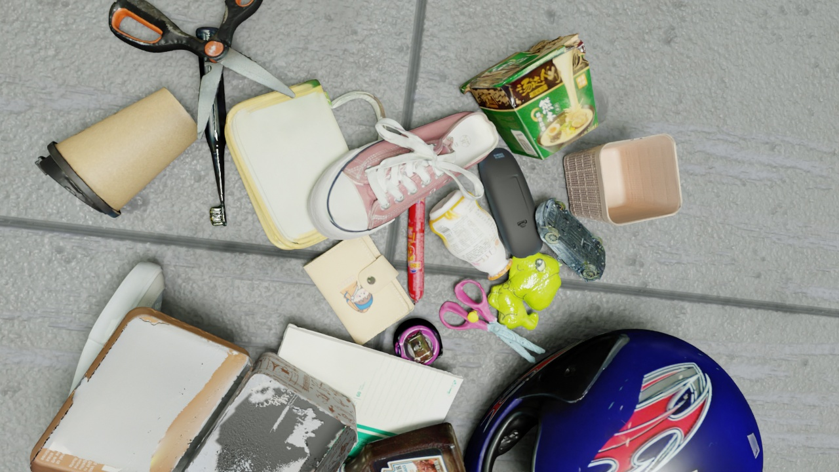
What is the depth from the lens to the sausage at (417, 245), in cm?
70.8
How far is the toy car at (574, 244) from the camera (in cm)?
71.8
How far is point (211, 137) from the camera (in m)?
0.64
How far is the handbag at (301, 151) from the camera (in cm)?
66.9
